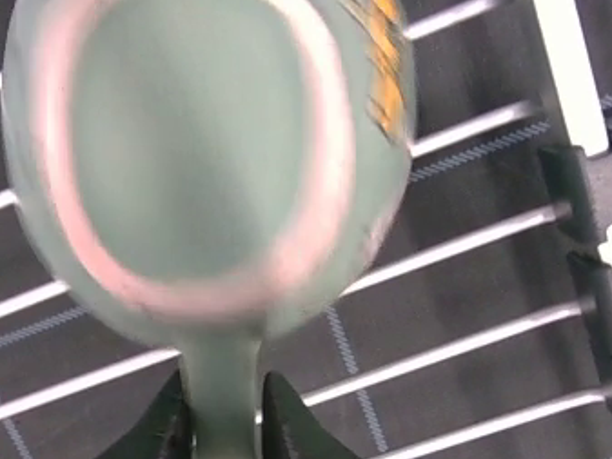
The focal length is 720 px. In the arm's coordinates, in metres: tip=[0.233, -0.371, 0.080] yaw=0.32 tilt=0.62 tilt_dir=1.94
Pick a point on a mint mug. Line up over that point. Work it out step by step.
Mint mug: pixel (209, 104)
Spot straight below the gripper: (225, 396)
Error right in the image ≈ 0.000 m
Error up in the image ≈ 0.058 m
Image right, in the arm's axes = (cos(yaw), sin(yaw)) = (cos(0.32), sin(0.32)) = (0.949, 0.315)
Image up, in the arm's axes = (-sin(yaw), cos(yaw)) = (-0.315, 0.949)
Move = error right × image right + error up × image up = 0.000 × (0.949, 0.315) + 0.058 × (-0.315, 0.949) = (-0.018, 0.055) m
Target = tip + move = (0.233, -0.371) + (-0.018, 0.055) = (0.215, -0.316) m
Length of the move = √((-0.018)² + 0.055²) = 0.058 m
Already lined up (within 0.02 m)? 0.058 ≥ 0.02, so no
